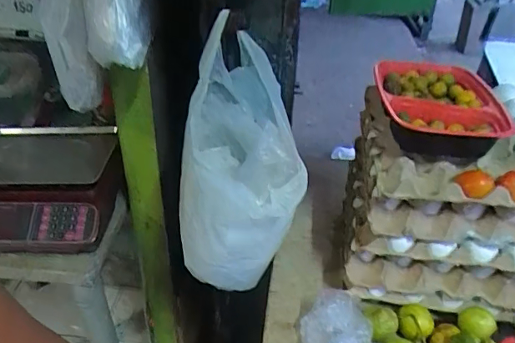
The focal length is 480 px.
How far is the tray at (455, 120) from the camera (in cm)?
64.4
